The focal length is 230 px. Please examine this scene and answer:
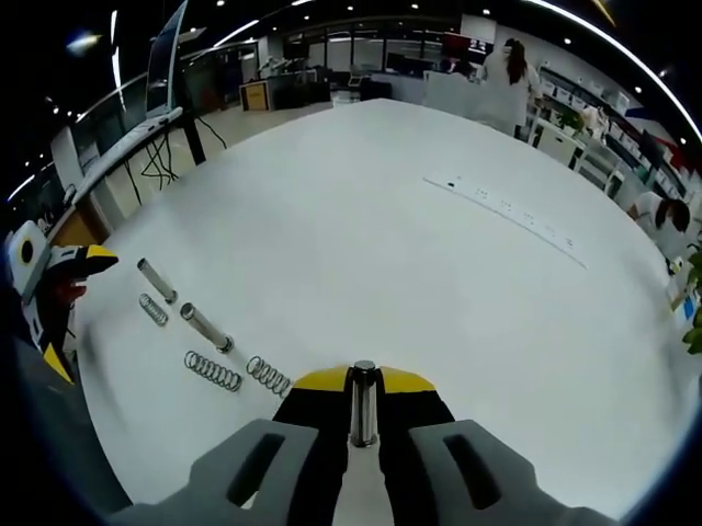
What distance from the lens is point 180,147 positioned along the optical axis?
2572 mm

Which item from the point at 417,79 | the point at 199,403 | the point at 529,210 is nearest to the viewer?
the point at 199,403

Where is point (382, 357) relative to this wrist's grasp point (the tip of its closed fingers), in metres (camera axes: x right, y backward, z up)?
(0.012, -0.037, -0.005)

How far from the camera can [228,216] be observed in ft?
0.886

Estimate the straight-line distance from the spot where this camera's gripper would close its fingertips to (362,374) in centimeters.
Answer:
1.6

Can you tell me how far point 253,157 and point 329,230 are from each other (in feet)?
0.969

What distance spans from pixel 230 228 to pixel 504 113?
1279 millimetres

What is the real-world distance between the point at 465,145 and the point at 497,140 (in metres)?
0.207

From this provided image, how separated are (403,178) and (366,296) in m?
0.216

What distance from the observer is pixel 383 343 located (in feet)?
0.559

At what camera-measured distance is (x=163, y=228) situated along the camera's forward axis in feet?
0.855

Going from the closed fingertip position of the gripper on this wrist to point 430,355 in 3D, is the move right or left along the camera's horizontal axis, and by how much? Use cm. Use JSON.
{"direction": "right", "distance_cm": 5.0}

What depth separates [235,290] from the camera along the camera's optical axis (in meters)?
0.197

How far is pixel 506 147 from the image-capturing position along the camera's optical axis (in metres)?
0.515

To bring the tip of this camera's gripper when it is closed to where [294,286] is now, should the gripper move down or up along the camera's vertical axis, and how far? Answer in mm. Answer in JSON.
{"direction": "up", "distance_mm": 45}

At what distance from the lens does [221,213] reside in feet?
0.904

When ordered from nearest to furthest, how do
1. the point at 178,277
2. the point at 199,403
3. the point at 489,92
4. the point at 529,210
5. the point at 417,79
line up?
the point at 199,403 → the point at 178,277 → the point at 529,210 → the point at 489,92 → the point at 417,79

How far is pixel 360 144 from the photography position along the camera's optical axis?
1.374 ft

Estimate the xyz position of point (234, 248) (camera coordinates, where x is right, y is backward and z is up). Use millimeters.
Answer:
(-141, -232, 22)

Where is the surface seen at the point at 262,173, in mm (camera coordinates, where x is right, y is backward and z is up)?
(-163, -342, 159)

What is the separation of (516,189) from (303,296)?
40.8cm

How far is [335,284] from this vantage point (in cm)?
20.5

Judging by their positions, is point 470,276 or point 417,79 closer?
point 470,276

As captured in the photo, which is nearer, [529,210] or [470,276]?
[470,276]

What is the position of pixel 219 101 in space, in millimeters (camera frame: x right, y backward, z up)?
(-3439, -3794, 4101)

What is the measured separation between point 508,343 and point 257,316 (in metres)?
0.220

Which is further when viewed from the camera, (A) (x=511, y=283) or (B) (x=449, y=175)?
(B) (x=449, y=175)
